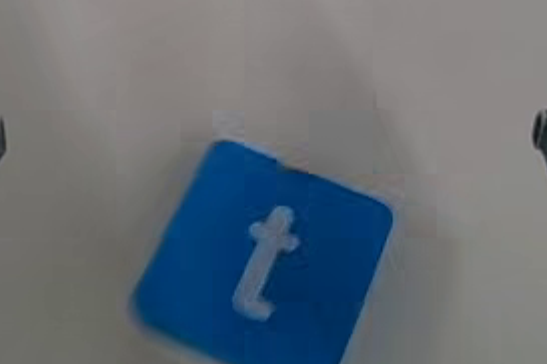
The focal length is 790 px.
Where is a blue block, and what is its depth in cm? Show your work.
Pixel: (259, 273)
Endpoints: (166, 230), (361, 308)
Span in the image = sqrt((361 - 166)**2 + (308 - 230)**2) = 210 px
Actual span ~ 3.3 cm
Depth = focal length * actual span / span in the image = 790 * 3.3 / 210 = 12.4 cm
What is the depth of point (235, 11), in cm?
15.9
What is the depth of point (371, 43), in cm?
15.4
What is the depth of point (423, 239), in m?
0.13
